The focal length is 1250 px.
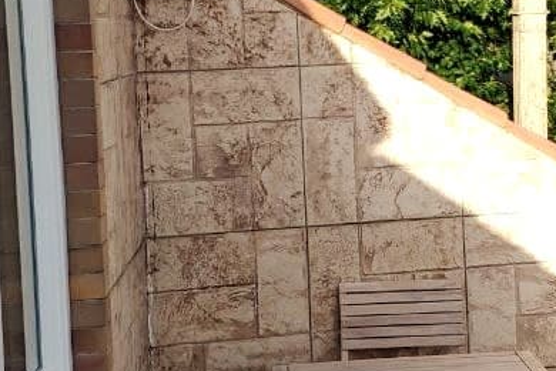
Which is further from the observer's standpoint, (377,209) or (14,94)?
(377,209)

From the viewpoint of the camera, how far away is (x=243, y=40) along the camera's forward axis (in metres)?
5.25

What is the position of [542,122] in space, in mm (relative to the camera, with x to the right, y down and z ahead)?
(2186, -520, 10223)

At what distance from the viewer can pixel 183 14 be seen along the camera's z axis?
521 cm

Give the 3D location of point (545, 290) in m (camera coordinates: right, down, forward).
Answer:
(1.15, 0.46, 5.38)

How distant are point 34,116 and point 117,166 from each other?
730 mm

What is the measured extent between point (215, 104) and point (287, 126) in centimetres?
31

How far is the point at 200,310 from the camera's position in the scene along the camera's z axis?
5370mm

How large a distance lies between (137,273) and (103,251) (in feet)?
2.98

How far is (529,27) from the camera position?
10137 mm

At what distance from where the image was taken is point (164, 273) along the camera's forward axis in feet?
17.6

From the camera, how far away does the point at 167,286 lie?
17.6 feet

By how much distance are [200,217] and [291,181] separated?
0.41 m

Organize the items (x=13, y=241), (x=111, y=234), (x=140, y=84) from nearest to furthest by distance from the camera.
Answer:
1. (x=13, y=241)
2. (x=111, y=234)
3. (x=140, y=84)

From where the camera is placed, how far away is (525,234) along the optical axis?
17.6 ft

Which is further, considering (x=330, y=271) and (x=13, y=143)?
(x=330, y=271)

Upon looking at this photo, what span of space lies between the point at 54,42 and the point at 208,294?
162 cm

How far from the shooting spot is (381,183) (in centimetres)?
536

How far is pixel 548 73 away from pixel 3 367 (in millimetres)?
9285

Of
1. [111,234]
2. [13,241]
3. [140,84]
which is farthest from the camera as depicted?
[140,84]

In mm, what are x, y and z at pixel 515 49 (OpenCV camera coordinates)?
(1987, -1138, 10344)

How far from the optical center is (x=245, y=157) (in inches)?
210
